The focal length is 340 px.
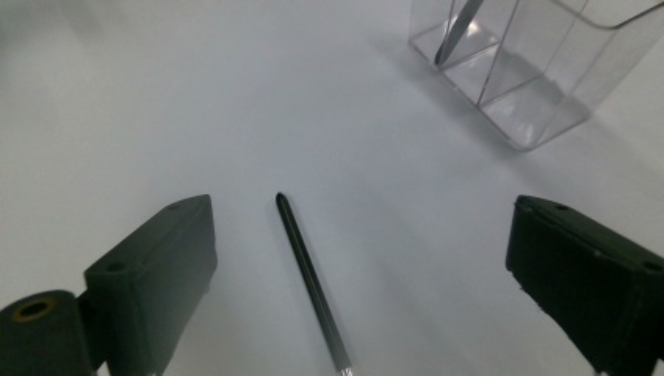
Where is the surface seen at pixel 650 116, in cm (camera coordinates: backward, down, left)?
(-20.7, -4.3, -19.5)

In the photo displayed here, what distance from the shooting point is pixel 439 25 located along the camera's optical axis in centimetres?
22.0

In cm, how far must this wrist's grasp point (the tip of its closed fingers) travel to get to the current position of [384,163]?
10.5

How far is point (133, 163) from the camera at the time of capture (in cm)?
23.4

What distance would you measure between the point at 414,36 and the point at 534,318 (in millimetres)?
201

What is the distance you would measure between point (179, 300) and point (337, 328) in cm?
11.4

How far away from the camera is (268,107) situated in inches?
9.67

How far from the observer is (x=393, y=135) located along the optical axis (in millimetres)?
222

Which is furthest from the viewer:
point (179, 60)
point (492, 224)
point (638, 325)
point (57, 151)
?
point (179, 60)

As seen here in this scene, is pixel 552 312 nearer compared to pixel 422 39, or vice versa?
pixel 552 312

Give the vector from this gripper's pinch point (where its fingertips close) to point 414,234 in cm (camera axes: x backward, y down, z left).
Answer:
(-7.6, 2.0, -3.7)

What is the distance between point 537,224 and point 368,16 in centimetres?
25.1

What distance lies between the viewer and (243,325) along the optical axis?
175 millimetres

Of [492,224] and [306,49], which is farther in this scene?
[306,49]

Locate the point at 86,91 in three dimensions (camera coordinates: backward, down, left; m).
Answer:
(-0.275, -0.078, 0.199)

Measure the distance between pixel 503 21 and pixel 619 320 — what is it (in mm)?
156

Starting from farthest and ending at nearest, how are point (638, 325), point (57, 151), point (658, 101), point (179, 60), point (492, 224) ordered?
point (179, 60), point (57, 151), point (658, 101), point (492, 224), point (638, 325)

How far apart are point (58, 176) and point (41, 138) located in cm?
4.5

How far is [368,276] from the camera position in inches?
7.08

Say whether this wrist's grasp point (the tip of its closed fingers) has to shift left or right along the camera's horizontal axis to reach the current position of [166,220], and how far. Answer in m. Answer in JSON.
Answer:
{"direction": "left", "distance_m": 0.045}

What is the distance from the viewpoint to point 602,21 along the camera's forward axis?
7.03 inches

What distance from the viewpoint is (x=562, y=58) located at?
0.499 feet

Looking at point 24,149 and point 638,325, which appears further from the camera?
point 24,149

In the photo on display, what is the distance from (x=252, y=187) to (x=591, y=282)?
0.179m

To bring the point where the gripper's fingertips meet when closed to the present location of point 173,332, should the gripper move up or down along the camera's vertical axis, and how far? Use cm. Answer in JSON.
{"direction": "down", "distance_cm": 2.4}

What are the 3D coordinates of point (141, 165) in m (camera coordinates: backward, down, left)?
(-0.233, -0.015, 0.130)

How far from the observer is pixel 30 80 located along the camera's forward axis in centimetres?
28.9
